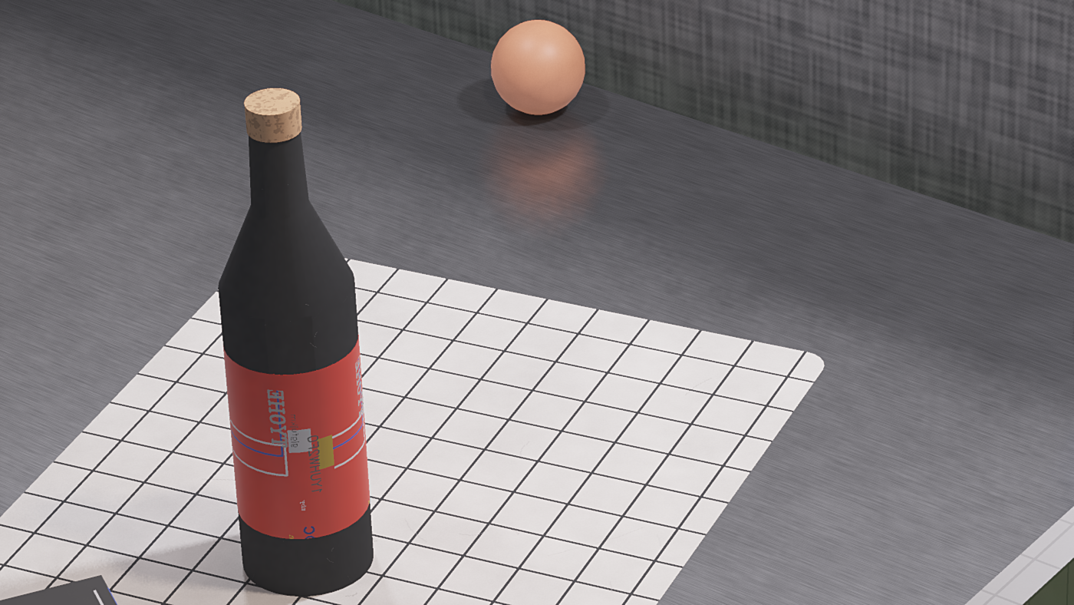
The ball at (538, 67) sits 283 centimetres from the camera.
The bottle at (293, 375) has a depth from the camera of 232 centimetres.
The distance from the camera to pixel (580, 414) is 255 centimetres.
The distance between the lens and pixel (543, 97) is 284 centimetres.
